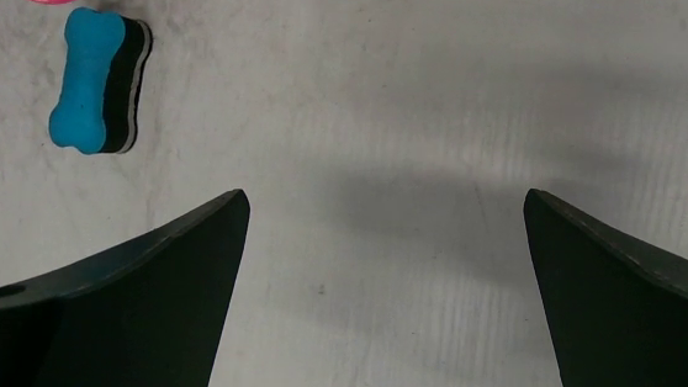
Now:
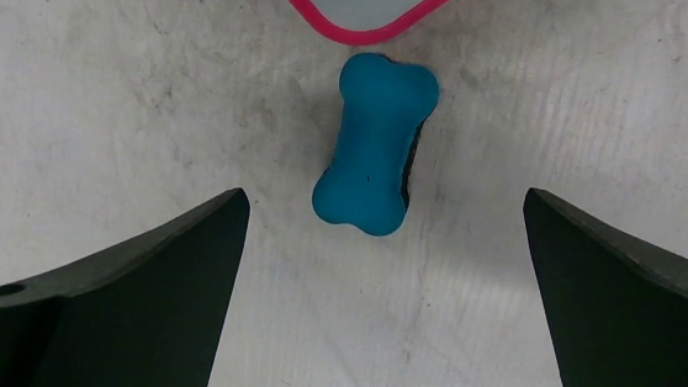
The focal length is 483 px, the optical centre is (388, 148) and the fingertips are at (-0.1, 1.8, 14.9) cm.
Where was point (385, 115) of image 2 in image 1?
[88, 53]
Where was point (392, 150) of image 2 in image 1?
[95, 81]
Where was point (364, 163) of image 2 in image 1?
[77, 93]
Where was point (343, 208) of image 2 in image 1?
[67, 133]
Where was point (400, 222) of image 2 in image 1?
[116, 146]
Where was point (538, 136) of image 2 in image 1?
[223, 67]
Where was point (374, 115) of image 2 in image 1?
[82, 54]
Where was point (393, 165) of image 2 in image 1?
[96, 93]
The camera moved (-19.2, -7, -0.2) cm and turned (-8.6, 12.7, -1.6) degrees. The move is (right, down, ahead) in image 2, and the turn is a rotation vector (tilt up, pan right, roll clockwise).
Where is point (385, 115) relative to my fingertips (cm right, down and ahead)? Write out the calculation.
In image 1: (88, 53)
Lens distortion: small
Corrected for the turn = (88, 53) rotated by (8.6, -12.7, 1.6) degrees = (-104, -65)
Shift in x = -104 - 385 = -489 px
Pixels from centre = -104 - 388 = -492 px
Depth = (focal length * move right - pixels from centre * move ahead) / shift = (483 * (-19.2) - (-492) * (-0.2)) / (-489) = (-9273.6 - 98.4) / (-489) = -9372 / (-489) = 19.2 cm
Right of the camera = (x - centre x) * depth / focal length = (385 - 388) * 19.2 / 483 = -0.1 cm
Down from the camera = (y - centre y) * depth / focal length = (115 - 148) * 19.2 / 483 = -1.3 cm
From the fingertips = (right, down, depth) - fingertips = (-0.1, -1.3, 19.2) - (-0.1, 1.8, 14.9) = (0.0, -3.1, 4.3) cm
Would closing now pinch that exact spot? no
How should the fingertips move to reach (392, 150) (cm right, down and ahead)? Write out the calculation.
In image 1: (95, 81)
Lens distortion: small
Corrected for the turn = (95, 81) rotated by (8.6, -12.7, 1.6) degrees = (-90, -28)
Shift in x = -90 - 392 = -482 px
Pixels from centre = -90 - 388 = -478 px
Depth = (focal length * move right - pixels from centre * move ahead) / shift = (483 * (-19.2) - (-478) * (-0.2)) / (-482) = (-9273.6 - 95.6) / (-482) = -9369.2 / (-482) = 19.4 cm
Right of the camera = (x - centre x) * depth / focal length = (392 - 388) * 19.4 / 483 = 0.2 cm
Down from the camera = (y - centre y) * depth / focal length = (150 - 148) * 19.4 / 483 = 0.1 cm
From the fingertips = (right, down, depth) - fingertips = (0.2, 0.1, 19.4) - (-0.1, 1.8, 14.9) = (0.3, -1.7, 4.5) cm
Would closing now pinch that exact spot? no
